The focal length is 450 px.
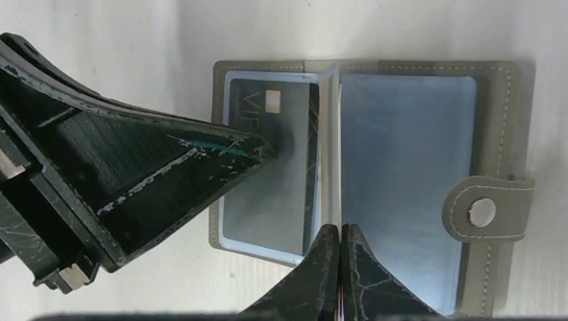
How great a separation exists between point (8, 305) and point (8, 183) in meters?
0.337

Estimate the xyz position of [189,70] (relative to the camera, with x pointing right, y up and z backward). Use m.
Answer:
(-0.053, 0.051, -0.272)

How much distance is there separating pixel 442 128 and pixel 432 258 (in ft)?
0.175

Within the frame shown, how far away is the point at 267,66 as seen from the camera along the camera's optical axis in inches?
9.31

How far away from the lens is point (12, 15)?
38.5cm

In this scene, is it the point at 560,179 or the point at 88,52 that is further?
the point at 88,52

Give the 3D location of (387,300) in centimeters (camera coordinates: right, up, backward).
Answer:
(1.9, -2.6, -8.1)

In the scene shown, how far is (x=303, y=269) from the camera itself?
101 millimetres

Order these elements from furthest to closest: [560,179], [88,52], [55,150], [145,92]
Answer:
[88,52]
[145,92]
[55,150]
[560,179]

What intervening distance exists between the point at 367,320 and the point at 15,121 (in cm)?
15.2

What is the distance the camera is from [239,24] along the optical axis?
0.247 m

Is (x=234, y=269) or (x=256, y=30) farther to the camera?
(x=234, y=269)

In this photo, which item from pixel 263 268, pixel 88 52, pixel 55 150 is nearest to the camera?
pixel 55 150

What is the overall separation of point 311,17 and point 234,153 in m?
0.075

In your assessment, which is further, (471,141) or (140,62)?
(140,62)

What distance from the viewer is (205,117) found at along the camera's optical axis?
0.876 feet

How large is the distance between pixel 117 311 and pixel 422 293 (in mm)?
241

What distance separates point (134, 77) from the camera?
0.302 meters

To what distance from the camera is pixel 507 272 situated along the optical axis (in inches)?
6.71

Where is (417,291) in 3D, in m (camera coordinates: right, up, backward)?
(0.057, -0.055, -0.183)

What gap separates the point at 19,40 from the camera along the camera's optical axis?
205 millimetres

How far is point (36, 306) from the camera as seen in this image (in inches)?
16.34

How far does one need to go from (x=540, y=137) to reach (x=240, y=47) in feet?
0.512
